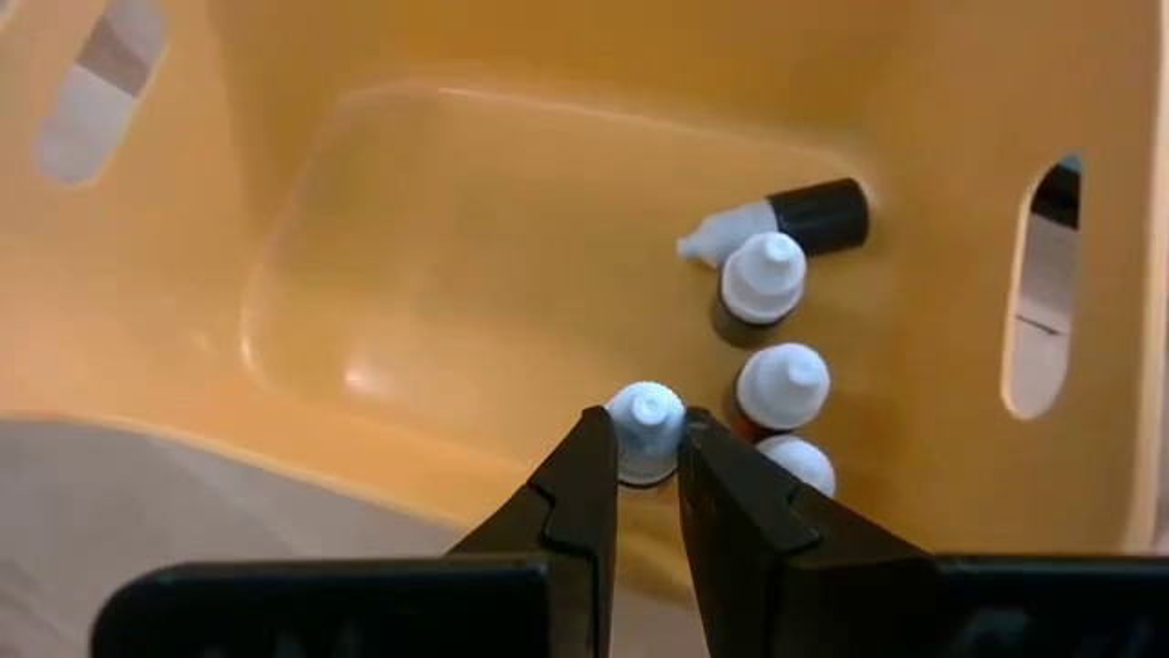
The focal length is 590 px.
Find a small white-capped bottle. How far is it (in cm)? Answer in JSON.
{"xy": [647, 410], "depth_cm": 10.3}
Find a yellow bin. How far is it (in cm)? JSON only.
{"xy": [355, 275], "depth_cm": 18.0}
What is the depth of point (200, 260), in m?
0.161
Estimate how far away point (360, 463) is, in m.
0.146
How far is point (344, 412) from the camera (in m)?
0.167
